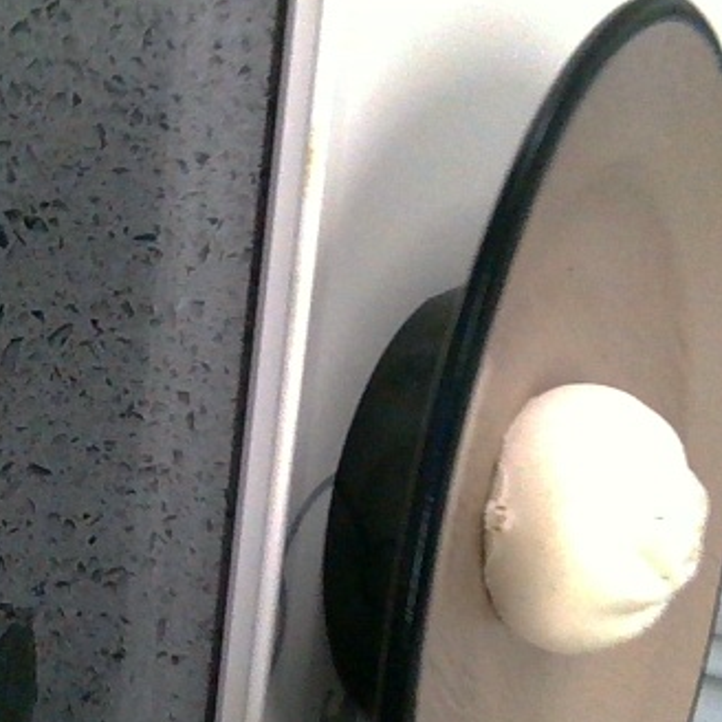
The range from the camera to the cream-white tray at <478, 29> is 204 mm.
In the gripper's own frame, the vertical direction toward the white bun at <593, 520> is down.
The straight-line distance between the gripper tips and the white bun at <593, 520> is 80 mm.
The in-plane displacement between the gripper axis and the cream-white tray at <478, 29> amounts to 33 mm to the right and 50 mm up.
